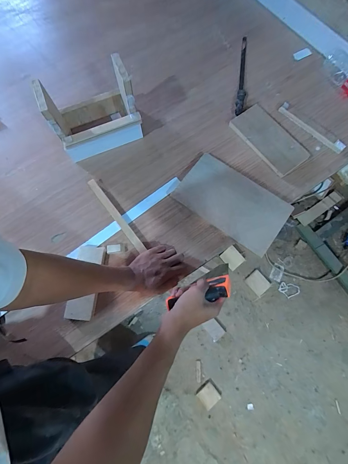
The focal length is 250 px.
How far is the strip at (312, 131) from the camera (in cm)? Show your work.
Edges: (280, 106), (342, 151)
Actual size ≈ 20.8 cm
Size in the image = sqrt((342 - 280)^2 + (151 - 106)^2) = 77 px
Depth = focal length * actual size / size in the image = 250 * 20.8 / 77 = 67.5 cm
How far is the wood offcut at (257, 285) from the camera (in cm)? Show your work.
Edges: (249, 274), (266, 291)
Actual size ≈ 12.5 cm
Size in the image = sqrt((266 - 249)^2 + (291 - 274)^2) = 24 px
Depth = focal length * actual size / size in the image = 250 * 12.5 / 24 = 130.2 cm
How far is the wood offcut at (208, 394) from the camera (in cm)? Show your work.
Edges: (201, 385), (216, 403)
Actual size ≈ 11.5 cm
Size in the image = sqrt((216 - 201)^2 + (403 - 385)^2) = 23 px
Depth = focal length * actual size / size in the image = 250 * 11.5 / 23 = 125.0 cm
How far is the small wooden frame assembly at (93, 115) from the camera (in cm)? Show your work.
Edges: (39, 111), (131, 80)
Actual size ≈ 24.5 cm
Size in the image = sqrt((131 - 39)^2 + (111 - 80)^2) = 97 px
Depth = focal length * actual size / size in the image = 250 * 24.5 / 97 = 63.1 cm
